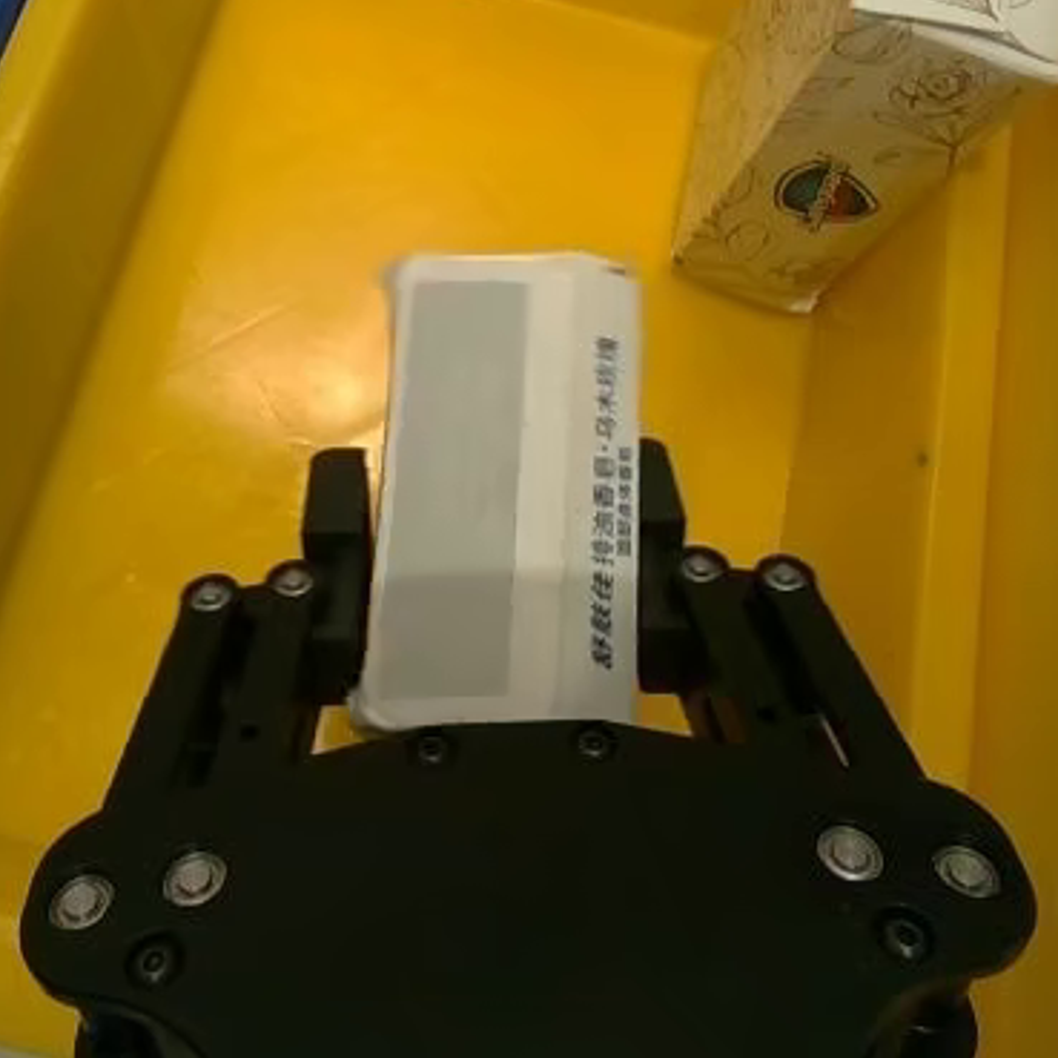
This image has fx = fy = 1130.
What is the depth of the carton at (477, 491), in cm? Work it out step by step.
True size ≈ 3.5 cm
Edges: (382, 490), (637, 493)
Apparent size = √((637 - 382)² + (493 - 490)²) = 255 px
Depth = focal length × true size / apparent size = 1130 × 3.5 / 255 = 15.5 cm
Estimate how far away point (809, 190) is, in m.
0.211
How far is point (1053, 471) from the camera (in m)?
0.160
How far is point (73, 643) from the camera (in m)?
0.224
